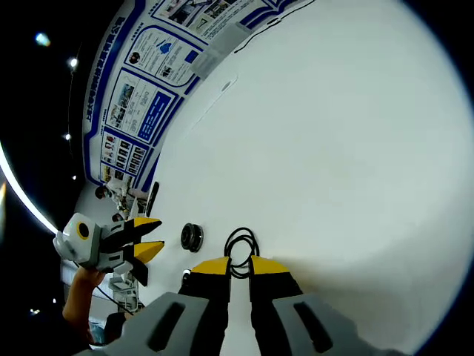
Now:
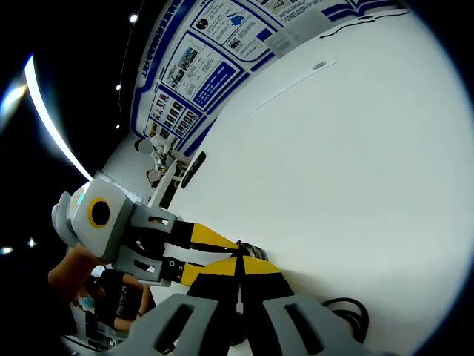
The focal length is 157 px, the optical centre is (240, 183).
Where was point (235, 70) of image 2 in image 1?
[171, 97]
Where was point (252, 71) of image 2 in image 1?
[185, 95]
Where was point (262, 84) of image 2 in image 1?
[191, 110]
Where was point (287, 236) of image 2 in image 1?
[209, 210]
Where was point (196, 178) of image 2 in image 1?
[156, 203]
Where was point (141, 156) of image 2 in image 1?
[103, 203]
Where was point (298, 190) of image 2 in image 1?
[211, 182]
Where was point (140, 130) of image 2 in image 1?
[95, 177]
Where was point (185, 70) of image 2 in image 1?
[125, 107]
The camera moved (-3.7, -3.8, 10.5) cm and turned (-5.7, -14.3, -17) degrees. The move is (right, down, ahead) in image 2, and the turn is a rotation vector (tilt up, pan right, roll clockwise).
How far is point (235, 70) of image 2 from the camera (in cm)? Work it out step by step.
Match in image 1: (171, 97)
Lens distortion: too large to triangulate
Depth by eye ≈ 175.7 cm
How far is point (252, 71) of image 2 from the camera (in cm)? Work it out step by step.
Match in image 1: (185, 95)
Lens distortion: too large to triangulate
Depth by eye ≈ 172.2 cm
